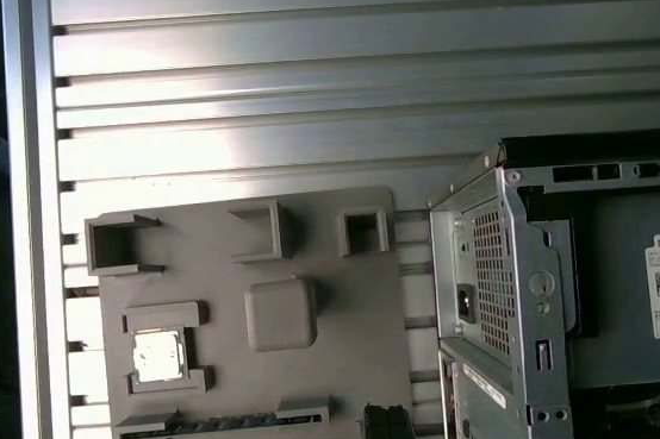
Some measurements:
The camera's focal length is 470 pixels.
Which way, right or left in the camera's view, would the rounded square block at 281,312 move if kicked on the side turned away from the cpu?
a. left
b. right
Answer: a.
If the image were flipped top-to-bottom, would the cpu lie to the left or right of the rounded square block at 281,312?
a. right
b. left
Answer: b.
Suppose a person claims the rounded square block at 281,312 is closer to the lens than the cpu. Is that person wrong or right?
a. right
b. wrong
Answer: a.
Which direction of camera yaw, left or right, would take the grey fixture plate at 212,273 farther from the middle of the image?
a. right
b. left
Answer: a.
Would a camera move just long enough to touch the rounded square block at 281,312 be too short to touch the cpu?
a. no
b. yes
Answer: b.
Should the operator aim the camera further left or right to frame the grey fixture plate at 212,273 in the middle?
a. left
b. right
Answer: a.
